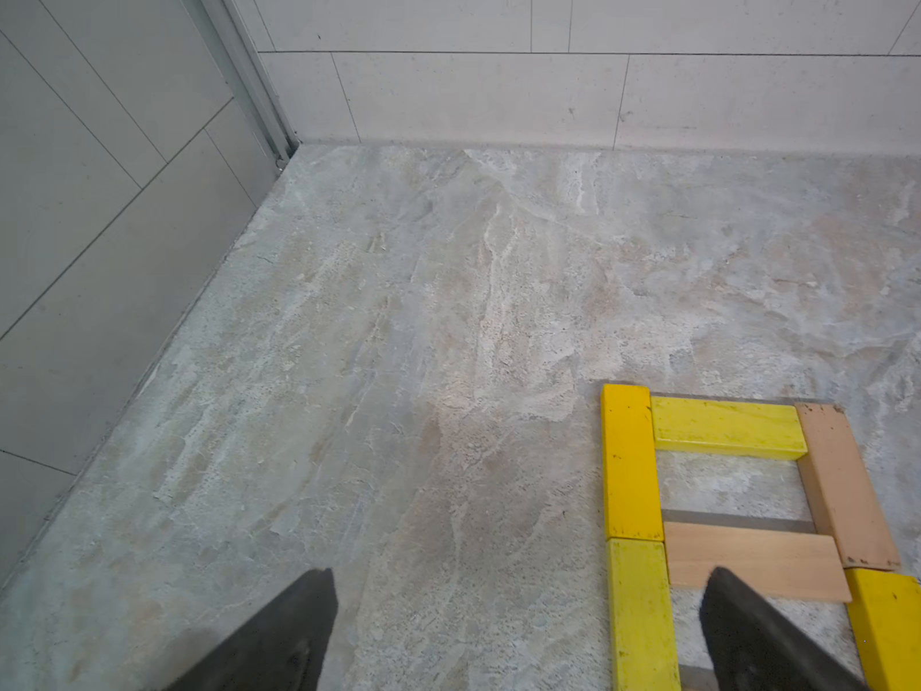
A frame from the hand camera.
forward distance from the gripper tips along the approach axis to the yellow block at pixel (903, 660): 3.8 centimeters.
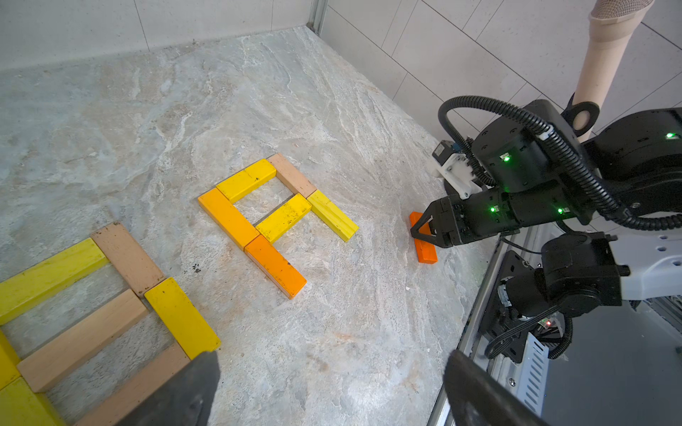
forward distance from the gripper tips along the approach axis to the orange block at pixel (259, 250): 19.7 centimeters.
